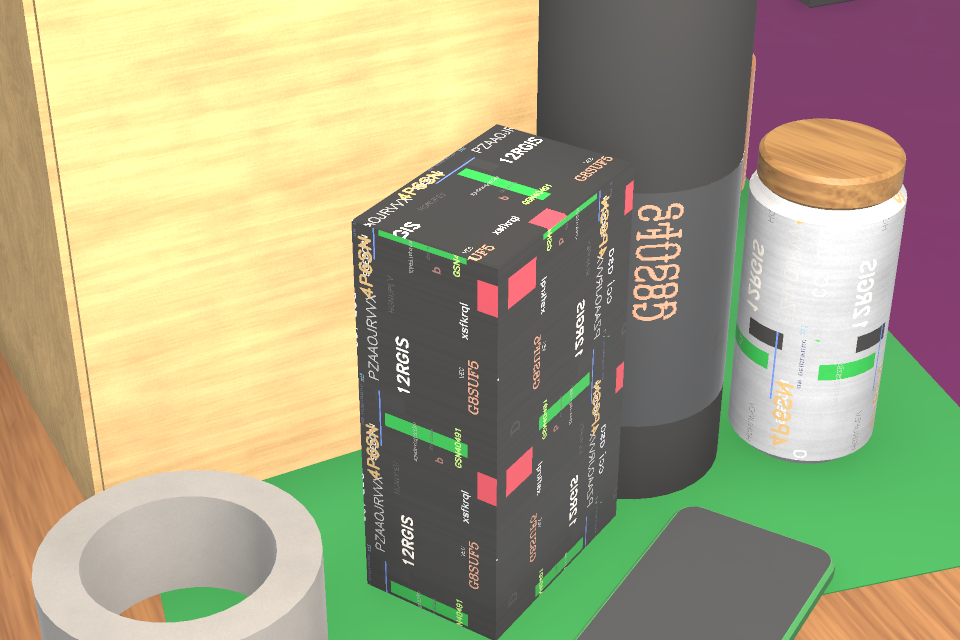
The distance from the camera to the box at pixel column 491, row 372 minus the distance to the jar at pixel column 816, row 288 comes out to -114 millimeters.
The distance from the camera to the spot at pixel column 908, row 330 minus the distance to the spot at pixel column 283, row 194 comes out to 1666 millimeters.
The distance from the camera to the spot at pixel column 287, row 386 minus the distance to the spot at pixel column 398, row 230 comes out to 144 millimeters.
